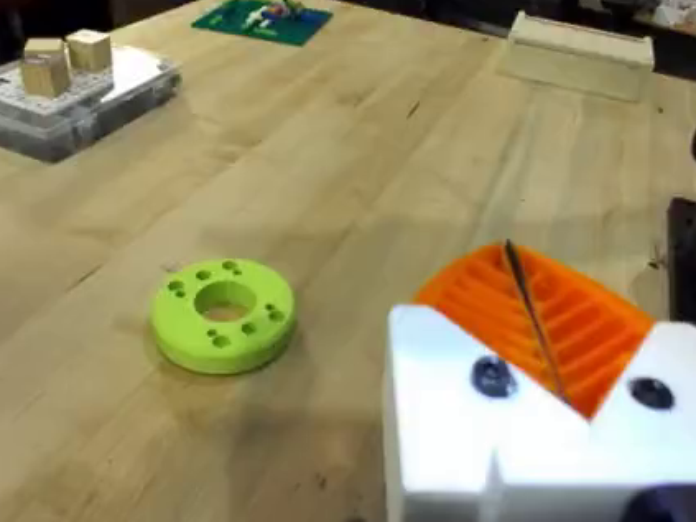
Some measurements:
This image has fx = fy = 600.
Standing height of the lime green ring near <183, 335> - 2 centimeters
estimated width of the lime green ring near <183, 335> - 8 centimeters
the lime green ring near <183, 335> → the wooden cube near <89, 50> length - 37 centimeters
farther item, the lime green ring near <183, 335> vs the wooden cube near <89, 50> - The wooden cube
